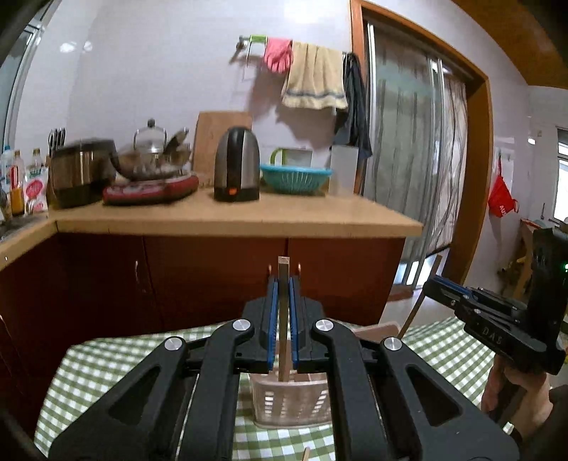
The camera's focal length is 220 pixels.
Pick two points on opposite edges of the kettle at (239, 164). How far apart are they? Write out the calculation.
Physical size ≈ 14.0 cm
Opposite edges: (214, 163), (260, 165)
Apparent size = √((260 − 214)² + (165 − 163)²) = 46 px
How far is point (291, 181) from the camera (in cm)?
77.6
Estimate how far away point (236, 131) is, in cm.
54.7
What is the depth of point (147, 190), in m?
0.541
